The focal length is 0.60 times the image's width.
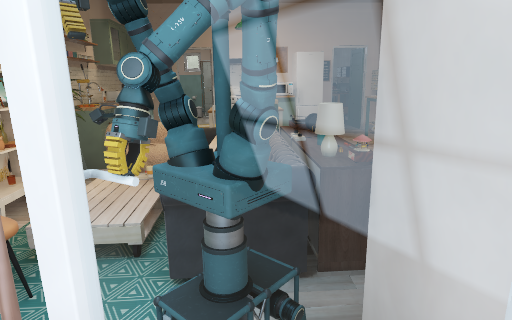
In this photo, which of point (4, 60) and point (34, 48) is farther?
point (4, 60)

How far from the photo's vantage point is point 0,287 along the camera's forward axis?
1.14 m

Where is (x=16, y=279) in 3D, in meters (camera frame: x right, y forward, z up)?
(-1.558, 2.136, -0.777)

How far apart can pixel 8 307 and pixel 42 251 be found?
0.79 metres

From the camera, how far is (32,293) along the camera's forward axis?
199.0 centimetres

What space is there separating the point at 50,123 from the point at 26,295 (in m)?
1.96

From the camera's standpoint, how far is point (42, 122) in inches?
21.48

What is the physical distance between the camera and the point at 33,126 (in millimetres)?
559

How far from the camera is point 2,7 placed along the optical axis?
527mm

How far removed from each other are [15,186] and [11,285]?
265.0 centimetres

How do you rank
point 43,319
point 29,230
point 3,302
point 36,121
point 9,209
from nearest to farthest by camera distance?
1. point 36,121
2. point 3,302
3. point 43,319
4. point 29,230
5. point 9,209

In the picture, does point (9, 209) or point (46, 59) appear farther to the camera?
point (9, 209)

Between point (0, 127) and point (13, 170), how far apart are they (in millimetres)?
668

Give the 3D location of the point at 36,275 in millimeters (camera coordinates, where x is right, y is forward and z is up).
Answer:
(-1455, 2177, -766)

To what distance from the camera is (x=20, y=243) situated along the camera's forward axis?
262.3 cm

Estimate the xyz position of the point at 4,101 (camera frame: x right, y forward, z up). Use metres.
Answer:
(-2.462, 3.215, 0.573)

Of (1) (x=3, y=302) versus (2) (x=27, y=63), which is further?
(1) (x=3, y=302)

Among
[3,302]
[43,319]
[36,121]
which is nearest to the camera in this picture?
[36,121]

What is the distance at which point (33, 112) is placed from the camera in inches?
21.66

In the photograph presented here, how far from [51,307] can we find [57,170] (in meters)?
0.30

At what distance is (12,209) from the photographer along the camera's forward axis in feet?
11.03

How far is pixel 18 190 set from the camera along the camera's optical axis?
125.43 inches

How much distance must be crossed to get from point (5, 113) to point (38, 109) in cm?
377.0
